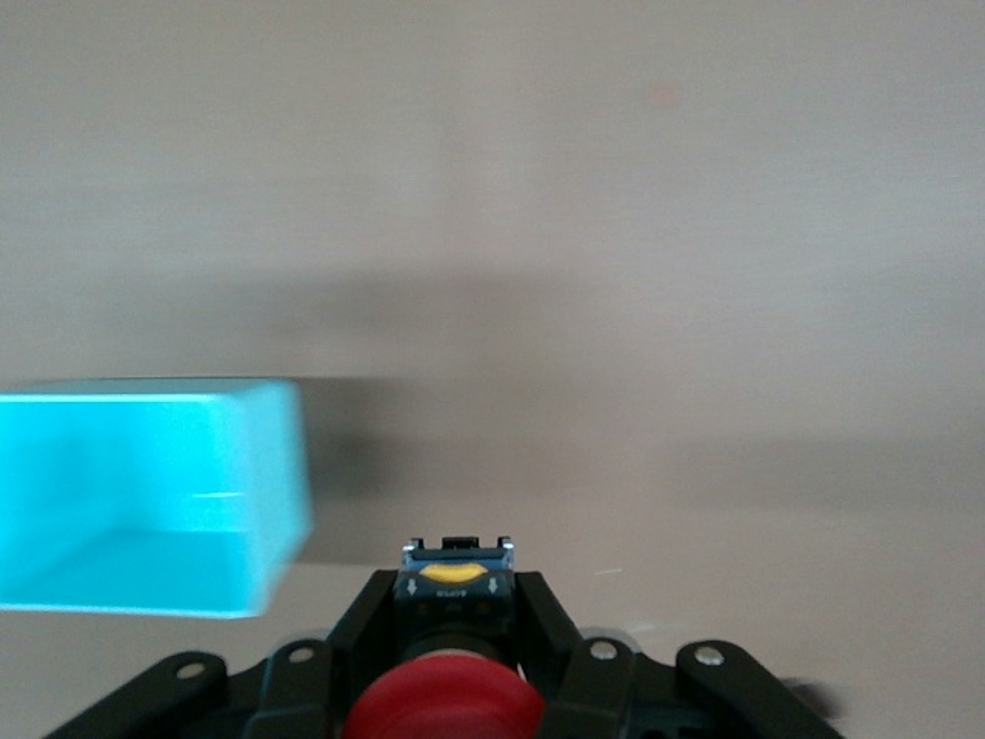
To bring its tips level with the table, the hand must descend 6.6 inches.
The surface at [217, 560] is 1.1 inches above the table.
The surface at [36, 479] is 1.4 inches above the table.
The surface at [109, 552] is 1.0 inches above the table.
